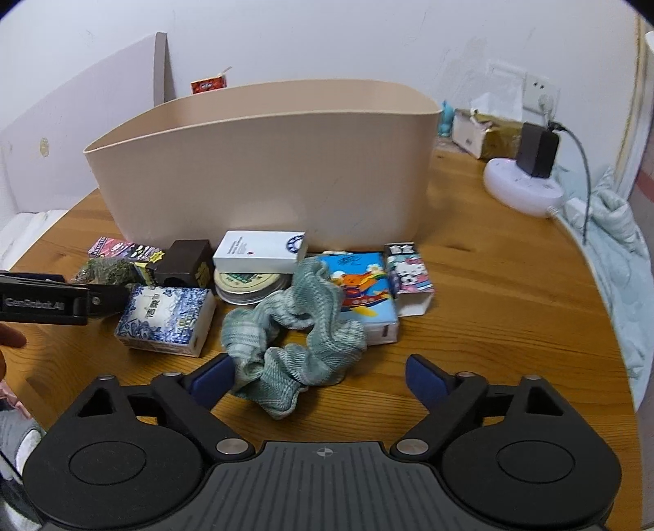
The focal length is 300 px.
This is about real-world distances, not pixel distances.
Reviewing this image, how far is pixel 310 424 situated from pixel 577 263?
0.302 metres

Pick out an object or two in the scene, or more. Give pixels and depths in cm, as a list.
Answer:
- pale green scrunchie (294, 327): 17.3 cm
- round tin (249, 286): 19.6 cm
- round wooden table (491, 286): 21.9 cm
- tall beige bin (266, 172): 18.2 cm
- white wall (327, 41): 49.9 cm

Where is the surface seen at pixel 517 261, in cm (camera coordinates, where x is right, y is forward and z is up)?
(17.6, 24.1, 2.4)

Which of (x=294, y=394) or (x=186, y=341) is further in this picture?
(x=186, y=341)

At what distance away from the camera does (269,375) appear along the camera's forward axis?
14.6cm

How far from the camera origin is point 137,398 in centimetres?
7.6

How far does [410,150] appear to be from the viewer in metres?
0.172

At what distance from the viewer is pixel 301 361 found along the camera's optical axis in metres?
0.153

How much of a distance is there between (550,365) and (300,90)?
37.0 centimetres

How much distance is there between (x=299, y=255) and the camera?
0.640 ft

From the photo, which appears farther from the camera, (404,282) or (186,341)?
(404,282)

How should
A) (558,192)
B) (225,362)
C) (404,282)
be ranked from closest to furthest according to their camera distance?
(225,362), (404,282), (558,192)

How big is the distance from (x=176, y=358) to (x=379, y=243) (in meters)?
0.168

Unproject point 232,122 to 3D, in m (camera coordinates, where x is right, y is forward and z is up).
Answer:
(-0.055, 0.154, 0.097)

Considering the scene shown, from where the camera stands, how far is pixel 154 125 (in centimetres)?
28.4

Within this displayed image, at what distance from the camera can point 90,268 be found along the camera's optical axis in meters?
0.197

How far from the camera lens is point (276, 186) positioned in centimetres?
19.0

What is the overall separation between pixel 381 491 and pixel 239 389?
11.8cm
